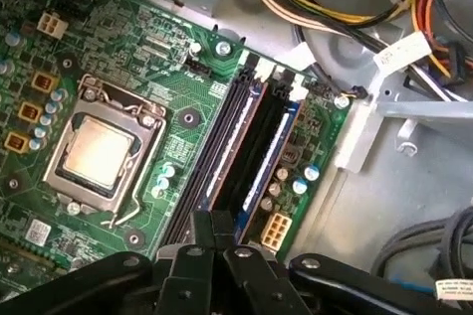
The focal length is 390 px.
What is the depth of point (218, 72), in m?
0.22
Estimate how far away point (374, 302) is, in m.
0.09
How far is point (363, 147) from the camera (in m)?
0.23
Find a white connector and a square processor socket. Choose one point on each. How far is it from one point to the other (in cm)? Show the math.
White connector: at (277, 230), depth ≈ 21.0 cm
Square processor socket: at (100, 151), depth ≈ 21.7 cm
Offset across the image ≈ 10.5 cm
Depth offset = 21.7 − 21.0 = 0.7 cm
Distance = √(offset across the image² + depth offset²) = √(10.5² + 0.7²) = 10.5 cm
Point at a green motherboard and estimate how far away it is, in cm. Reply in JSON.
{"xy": [10, 42], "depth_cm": 21.4}
